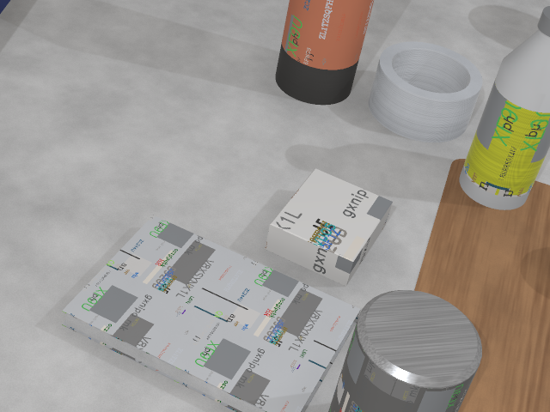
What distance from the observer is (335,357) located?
668 millimetres

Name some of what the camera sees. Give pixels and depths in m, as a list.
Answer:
- book (213, 320): 0.658 m

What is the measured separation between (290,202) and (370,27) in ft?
1.18

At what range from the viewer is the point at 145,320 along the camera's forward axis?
648 mm

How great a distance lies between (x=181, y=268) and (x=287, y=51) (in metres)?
0.29

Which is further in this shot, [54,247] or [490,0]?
[490,0]

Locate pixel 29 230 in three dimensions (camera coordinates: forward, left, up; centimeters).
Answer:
(71.7, 18.5, -1.9)

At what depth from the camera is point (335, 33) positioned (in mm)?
854

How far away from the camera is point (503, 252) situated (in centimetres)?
78.3

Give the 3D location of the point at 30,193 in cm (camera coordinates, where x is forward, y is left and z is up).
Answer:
(74.8, 19.3, 1.0)

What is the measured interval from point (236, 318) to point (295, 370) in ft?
0.19

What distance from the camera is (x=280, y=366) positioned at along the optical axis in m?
0.64

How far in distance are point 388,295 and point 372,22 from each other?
54.3 cm

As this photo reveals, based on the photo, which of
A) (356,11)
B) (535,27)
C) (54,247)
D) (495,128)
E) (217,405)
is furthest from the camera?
(535,27)

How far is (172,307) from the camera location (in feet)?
2.17

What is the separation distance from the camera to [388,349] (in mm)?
533

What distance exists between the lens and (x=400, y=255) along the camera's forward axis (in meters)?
0.76

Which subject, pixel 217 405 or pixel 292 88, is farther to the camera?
pixel 292 88
